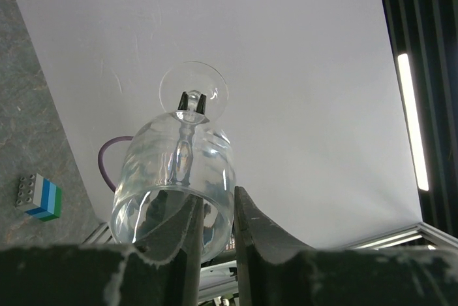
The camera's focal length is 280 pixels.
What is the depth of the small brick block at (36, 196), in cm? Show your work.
True size: about 7.8 cm
Endpoints: (17, 193), (60, 201)
Size in the image = sqrt((60 - 17)^2 + (201 - 193)^2) = 44 px
Distance from the camera = focal length * true size / size in the image = 280 * 7.8 / 44 = 49.6 cm
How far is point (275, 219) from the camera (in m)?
0.847
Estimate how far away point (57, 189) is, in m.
0.576
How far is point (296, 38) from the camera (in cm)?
77.0
